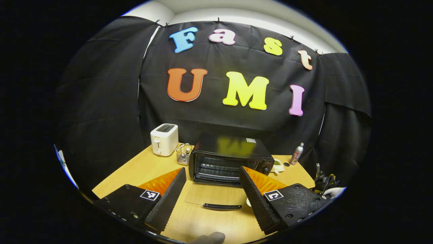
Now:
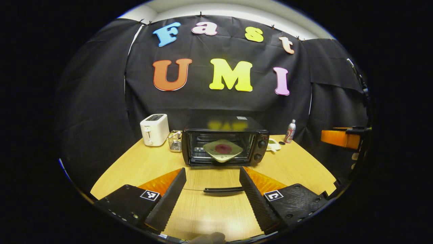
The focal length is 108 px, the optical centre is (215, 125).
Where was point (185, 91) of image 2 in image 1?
[198, 103]
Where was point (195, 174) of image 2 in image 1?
[198, 188]
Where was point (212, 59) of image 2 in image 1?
[228, 71]
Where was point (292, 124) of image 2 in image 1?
[300, 148]
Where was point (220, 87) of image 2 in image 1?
[234, 104]
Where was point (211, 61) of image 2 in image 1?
[227, 73]
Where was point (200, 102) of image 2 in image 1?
[212, 116]
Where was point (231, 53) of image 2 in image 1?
[248, 66]
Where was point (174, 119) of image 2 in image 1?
[185, 131]
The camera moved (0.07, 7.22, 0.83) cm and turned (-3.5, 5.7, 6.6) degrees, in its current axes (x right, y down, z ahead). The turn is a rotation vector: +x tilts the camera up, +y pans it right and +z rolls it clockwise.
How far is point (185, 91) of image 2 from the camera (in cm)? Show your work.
Match in image 1: (198, 103)
Lens distortion: too large to triangulate
Estimated depth ≈ 70.7 cm
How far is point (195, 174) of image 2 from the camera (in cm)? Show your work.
Match in image 1: (198, 188)
Lens distortion: too large to triangulate
Estimated depth ≈ 37.6 cm
